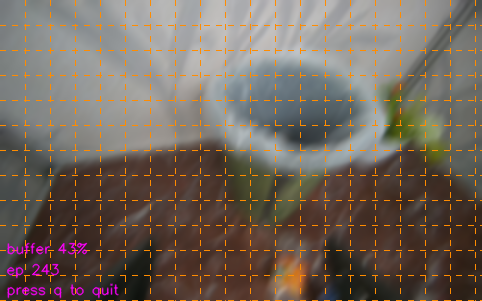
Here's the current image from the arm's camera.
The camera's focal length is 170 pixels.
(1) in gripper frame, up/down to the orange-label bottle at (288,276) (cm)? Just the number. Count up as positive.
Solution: -22
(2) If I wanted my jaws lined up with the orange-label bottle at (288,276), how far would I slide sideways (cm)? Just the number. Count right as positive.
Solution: 8
